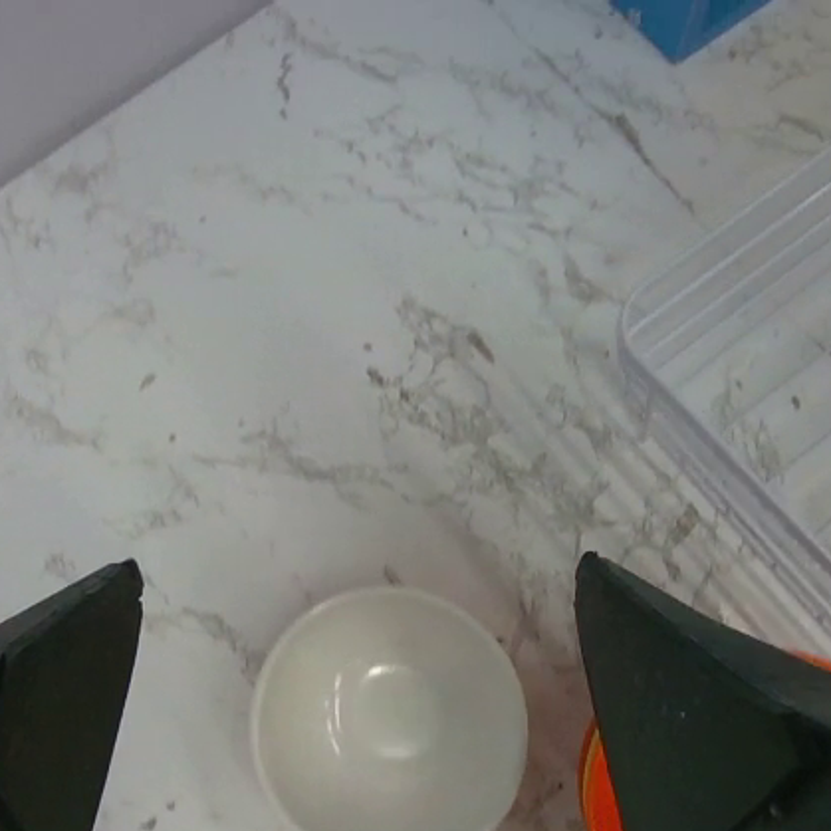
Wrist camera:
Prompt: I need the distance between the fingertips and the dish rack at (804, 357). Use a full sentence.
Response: The straight-line distance between the gripper tips and the dish rack is 13 inches.

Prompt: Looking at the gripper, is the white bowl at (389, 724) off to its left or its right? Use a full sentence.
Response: The side of the gripper that the white bowl is on is the right.

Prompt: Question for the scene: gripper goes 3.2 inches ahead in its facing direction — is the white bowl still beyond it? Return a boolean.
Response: false

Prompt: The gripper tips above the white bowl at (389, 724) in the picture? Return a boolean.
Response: True.

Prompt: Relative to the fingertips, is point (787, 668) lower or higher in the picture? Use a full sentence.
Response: Point (787, 668) is lower in the picture.

